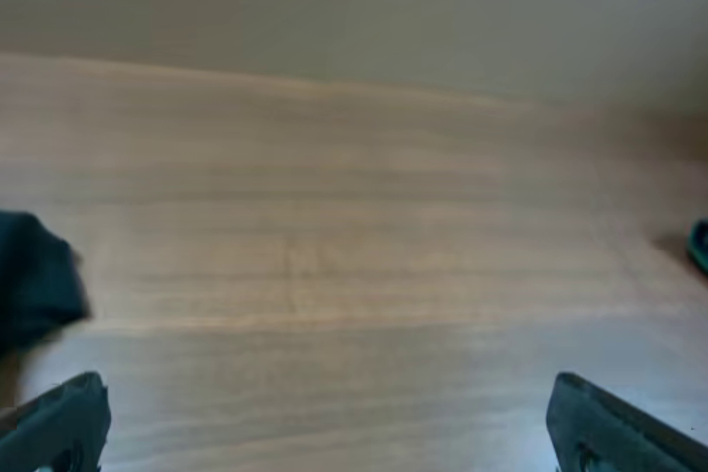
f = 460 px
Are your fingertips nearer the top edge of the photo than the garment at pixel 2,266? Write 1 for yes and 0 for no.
0
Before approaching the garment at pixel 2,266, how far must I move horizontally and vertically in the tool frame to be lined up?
left by 220 mm, then down by 79 mm
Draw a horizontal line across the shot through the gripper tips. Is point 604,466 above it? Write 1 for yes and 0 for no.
0
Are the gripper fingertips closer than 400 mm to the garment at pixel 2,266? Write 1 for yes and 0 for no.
1
